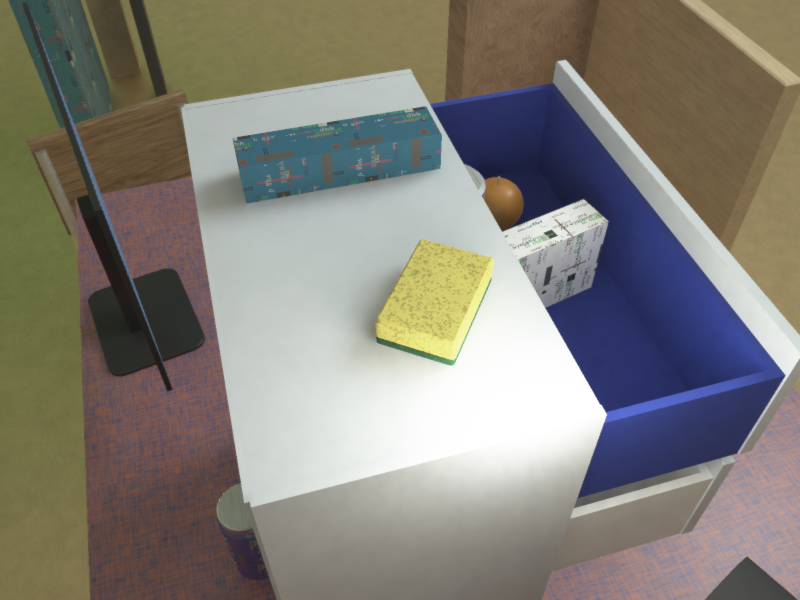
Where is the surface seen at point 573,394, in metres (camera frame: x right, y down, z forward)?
(0.118, 0.064, 0.508)

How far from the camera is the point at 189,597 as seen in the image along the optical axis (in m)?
1.021

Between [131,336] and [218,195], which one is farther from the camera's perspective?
[131,336]

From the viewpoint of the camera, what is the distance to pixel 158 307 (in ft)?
4.495

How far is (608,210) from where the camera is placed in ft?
2.501

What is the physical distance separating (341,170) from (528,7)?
1.853 metres

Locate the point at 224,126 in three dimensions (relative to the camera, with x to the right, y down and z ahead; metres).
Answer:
(-0.171, -0.169, 0.724)

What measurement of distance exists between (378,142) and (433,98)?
2998mm

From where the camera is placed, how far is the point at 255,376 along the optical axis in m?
0.520

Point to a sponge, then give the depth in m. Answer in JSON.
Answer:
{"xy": [434, 302], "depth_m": 0.532}

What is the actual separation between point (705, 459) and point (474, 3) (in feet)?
6.125

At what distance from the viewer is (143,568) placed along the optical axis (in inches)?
41.30

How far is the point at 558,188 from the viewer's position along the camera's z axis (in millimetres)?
869

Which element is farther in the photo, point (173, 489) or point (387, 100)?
point (173, 489)

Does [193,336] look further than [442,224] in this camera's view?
Yes

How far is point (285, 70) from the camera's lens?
145.58 inches

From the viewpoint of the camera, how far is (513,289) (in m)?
0.575

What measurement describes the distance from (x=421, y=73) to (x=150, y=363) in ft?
8.978
